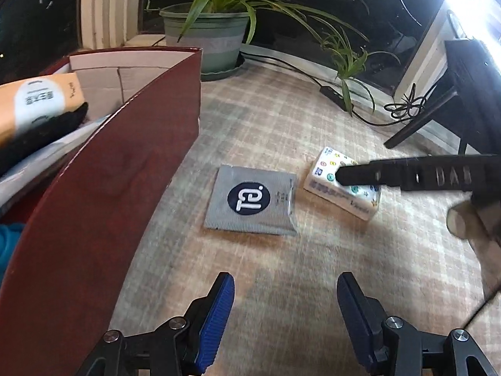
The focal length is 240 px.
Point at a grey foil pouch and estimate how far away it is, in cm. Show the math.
Location: (251, 201)
Opposite edges: (212, 196), (293, 204)
Apparent span = √((293 - 212)² + (204 - 196)²) = 81 px
Actual span ≈ 7.2 cm
Distance = focal length · actual span / apparent span = 240 · 7.2 / 81 = 21.3 cm
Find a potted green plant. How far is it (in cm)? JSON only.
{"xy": [187, 29], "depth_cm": 16.8}
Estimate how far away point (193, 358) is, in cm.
6.0
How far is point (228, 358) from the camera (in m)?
0.134
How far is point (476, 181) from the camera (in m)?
0.094
